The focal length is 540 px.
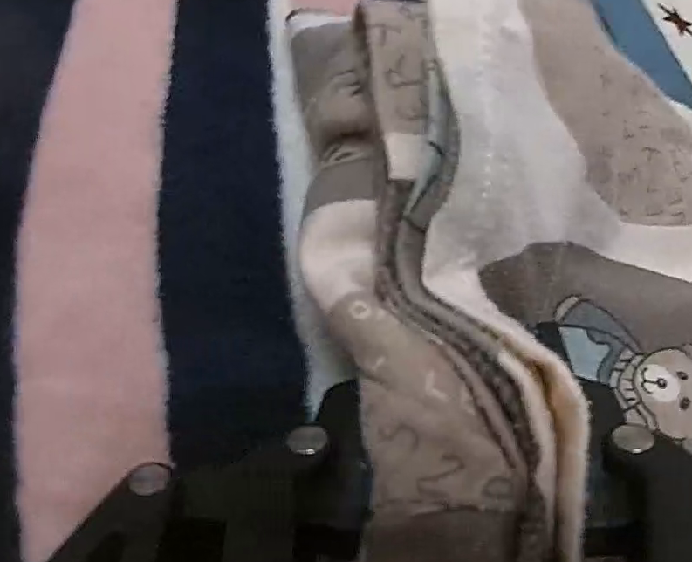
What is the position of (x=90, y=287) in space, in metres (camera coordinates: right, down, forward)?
(-0.059, 0.003, 0.112)

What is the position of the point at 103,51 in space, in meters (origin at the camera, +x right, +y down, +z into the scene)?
(-0.075, -0.062, 0.136)

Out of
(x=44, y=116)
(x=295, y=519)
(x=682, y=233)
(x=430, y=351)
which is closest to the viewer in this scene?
(x=295, y=519)

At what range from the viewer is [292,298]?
0.129 metres

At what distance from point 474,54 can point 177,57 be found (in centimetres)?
8.8

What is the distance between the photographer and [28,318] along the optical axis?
0.104 metres

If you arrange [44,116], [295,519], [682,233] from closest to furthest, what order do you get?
[295,519] → [44,116] → [682,233]

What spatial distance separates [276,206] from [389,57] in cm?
4.8

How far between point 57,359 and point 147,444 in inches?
1.04

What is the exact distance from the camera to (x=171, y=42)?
0.147 metres

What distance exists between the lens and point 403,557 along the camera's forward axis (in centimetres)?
7.9

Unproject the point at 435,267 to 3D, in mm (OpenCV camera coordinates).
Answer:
(17, -3, 104)

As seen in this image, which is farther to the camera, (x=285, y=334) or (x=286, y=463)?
(x=285, y=334)

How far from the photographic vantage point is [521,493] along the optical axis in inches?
3.11

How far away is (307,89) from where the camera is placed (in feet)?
0.478

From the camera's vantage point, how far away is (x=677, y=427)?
11.4 centimetres

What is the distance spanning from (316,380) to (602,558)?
0.073 meters

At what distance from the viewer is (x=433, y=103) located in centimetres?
11.7

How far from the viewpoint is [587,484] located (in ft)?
0.238

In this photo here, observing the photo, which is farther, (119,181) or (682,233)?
(682,233)

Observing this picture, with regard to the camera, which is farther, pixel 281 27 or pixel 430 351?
pixel 281 27

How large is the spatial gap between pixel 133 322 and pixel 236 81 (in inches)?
3.05

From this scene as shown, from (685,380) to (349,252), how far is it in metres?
0.094
